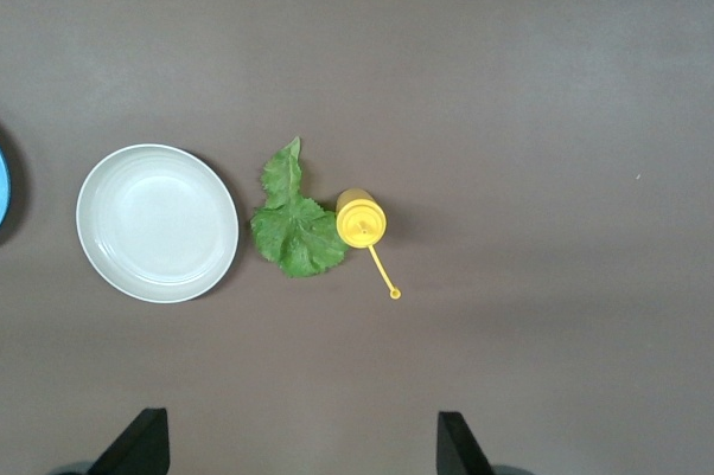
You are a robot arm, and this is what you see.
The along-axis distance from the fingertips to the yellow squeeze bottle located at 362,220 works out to eleven inches.
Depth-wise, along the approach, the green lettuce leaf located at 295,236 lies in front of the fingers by sixteen inches.
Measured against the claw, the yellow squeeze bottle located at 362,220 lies right.
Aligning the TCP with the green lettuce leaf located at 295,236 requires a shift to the left.
